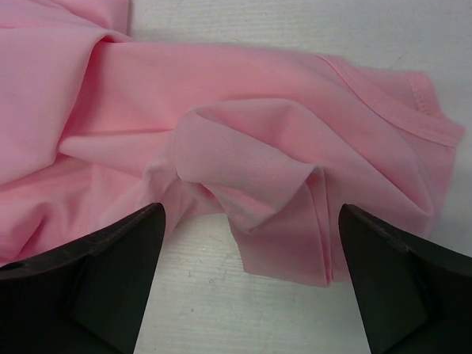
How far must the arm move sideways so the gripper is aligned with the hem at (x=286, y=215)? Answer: Right 0.022 m
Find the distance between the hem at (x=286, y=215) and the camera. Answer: 0.169 m
